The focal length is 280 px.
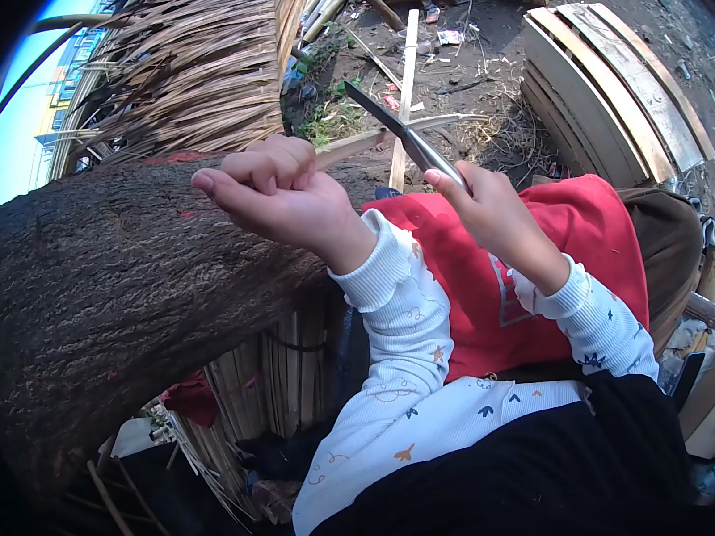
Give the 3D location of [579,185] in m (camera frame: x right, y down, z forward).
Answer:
(0.296, -0.113, 0.267)

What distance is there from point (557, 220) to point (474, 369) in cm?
24.8

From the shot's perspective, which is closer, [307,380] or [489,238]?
[489,238]

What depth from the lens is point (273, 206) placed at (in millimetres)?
154

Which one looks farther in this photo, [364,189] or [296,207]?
[364,189]

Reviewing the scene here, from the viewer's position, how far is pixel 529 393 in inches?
10.25

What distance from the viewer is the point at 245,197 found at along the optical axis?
14.4 cm

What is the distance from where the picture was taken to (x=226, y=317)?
253 millimetres

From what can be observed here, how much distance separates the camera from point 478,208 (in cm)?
22.9

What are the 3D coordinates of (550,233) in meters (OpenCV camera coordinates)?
(0.262, -0.047, 0.305)

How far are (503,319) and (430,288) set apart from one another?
139 mm

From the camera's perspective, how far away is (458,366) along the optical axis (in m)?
0.365

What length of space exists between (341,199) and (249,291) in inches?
5.80

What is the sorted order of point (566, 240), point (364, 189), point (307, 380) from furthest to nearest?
1. point (307, 380)
2. point (364, 189)
3. point (566, 240)

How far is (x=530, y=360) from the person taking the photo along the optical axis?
355 millimetres

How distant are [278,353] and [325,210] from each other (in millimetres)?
635

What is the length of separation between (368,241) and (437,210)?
15.6cm

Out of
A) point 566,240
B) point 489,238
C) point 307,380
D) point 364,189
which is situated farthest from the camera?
point 307,380

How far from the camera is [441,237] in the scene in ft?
1.113

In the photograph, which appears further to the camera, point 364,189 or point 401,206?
point 364,189

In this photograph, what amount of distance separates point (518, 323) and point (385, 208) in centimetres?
25.8

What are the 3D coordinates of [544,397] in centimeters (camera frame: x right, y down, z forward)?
(21.5, 15.4, 23.9)

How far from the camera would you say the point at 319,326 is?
0.675m
